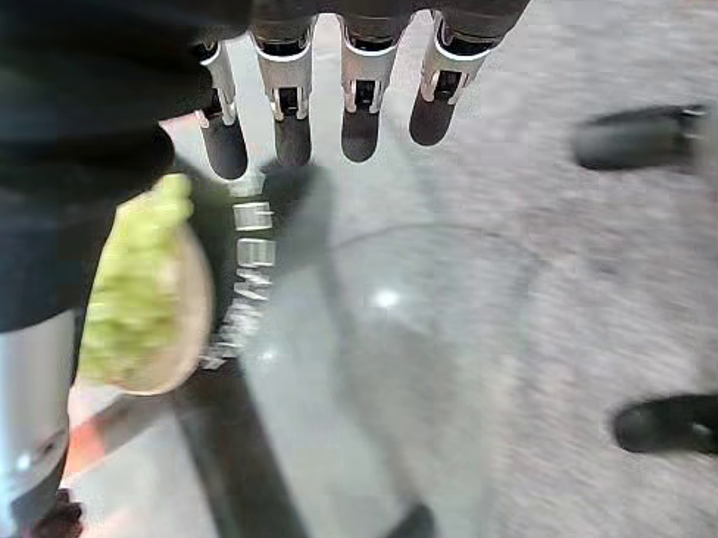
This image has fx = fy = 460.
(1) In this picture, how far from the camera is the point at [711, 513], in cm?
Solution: about 62.9 centimetres
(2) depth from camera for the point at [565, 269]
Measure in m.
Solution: about 0.634 metres
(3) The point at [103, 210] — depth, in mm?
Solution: about 60 millimetres
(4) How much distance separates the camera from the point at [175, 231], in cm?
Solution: about 34.6 centimetres
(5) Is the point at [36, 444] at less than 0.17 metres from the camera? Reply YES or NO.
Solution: YES
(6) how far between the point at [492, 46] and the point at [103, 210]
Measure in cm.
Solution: about 10.6 centimetres
